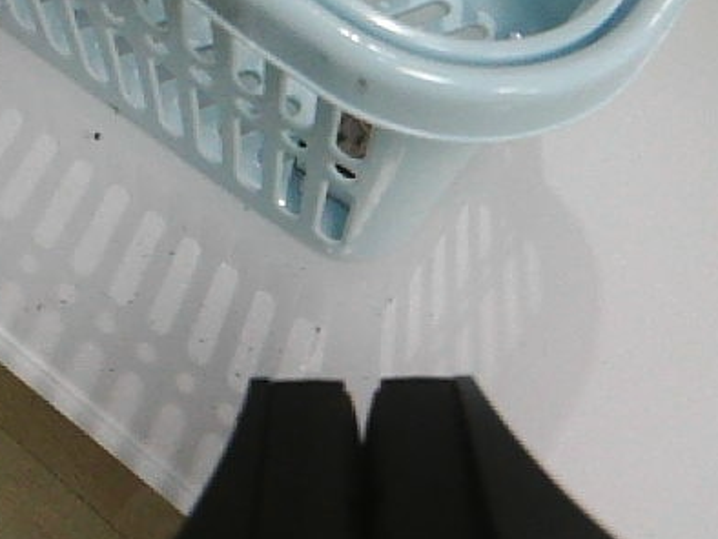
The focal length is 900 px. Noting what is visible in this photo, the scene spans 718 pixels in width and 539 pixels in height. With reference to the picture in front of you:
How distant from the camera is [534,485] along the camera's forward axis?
0.09 meters

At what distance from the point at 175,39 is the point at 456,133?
0.383 feet

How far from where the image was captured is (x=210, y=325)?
0.36 metres

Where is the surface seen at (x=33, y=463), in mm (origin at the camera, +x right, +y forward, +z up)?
(-380, 1069, -225)

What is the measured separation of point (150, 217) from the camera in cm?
37.2

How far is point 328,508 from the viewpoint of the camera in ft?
0.29

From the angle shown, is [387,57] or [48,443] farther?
[48,443]

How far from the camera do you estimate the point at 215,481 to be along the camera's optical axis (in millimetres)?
92

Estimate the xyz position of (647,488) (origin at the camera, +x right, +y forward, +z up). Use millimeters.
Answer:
(114, 365, -86)

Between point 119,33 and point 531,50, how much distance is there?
18.4cm

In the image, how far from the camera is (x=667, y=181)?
423mm

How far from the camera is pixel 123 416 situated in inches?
13.48

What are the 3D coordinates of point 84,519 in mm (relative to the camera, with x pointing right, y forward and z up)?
(-315, 1056, -286)

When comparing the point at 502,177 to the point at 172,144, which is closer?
the point at 172,144

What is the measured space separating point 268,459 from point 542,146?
0.35m

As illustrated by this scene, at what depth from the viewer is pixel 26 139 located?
14.82 inches

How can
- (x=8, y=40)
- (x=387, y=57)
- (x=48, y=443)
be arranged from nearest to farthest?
(x=387, y=57) → (x=8, y=40) → (x=48, y=443)

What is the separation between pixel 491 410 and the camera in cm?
10.2

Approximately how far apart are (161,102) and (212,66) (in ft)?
0.22

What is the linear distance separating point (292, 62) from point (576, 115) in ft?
0.23

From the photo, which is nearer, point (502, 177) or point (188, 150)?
point (188, 150)

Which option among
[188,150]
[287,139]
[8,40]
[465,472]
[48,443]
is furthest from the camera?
[48,443]

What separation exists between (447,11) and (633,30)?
0.23 metres
